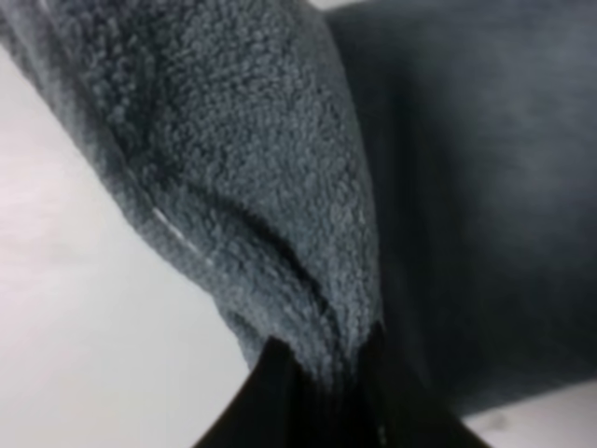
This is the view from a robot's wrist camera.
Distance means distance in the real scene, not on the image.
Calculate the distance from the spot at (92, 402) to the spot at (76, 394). ~8 mm
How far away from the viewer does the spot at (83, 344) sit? ~258 mm
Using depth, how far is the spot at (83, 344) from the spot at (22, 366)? ~29 mm
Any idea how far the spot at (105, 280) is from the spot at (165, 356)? ~43 mm
